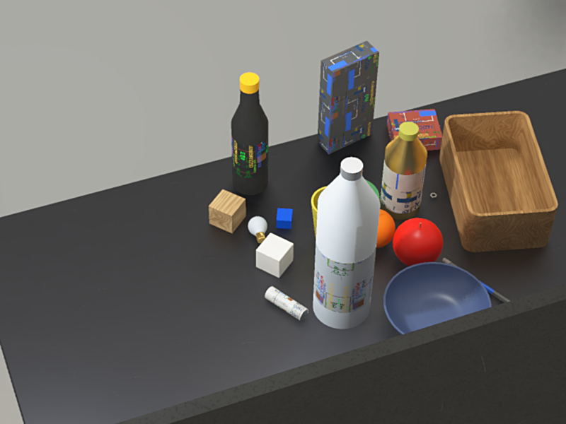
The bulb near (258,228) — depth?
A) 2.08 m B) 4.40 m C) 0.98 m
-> A) 2.08 m
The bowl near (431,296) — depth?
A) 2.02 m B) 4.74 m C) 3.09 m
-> A) 2.02 m
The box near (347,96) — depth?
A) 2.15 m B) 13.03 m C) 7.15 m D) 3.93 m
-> A) 2.15 m
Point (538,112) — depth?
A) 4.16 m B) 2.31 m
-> B) 2.31 m
